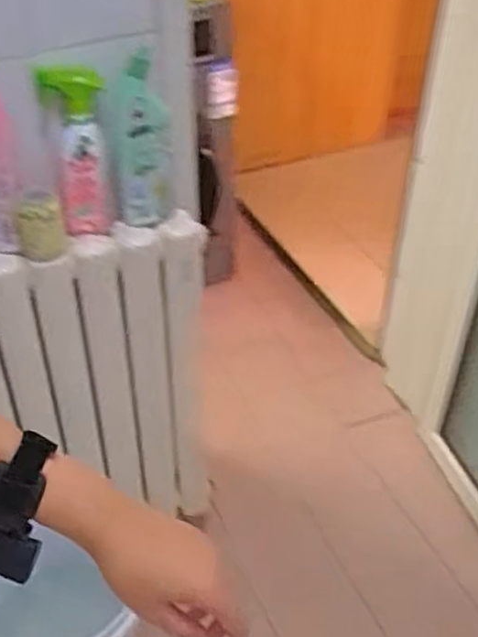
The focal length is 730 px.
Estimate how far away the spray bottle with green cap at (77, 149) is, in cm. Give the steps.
Opposite edges: (67, 64), (78, 236)
Actual span ≈ 24.6 cm
Span in pixels = √((78 − 67)² + (236 − 64)²) = 172 px
Distance = focal length × actual span ÷ span in pixels = 730 × 24.6 ÷ 172 = 104.4 cm
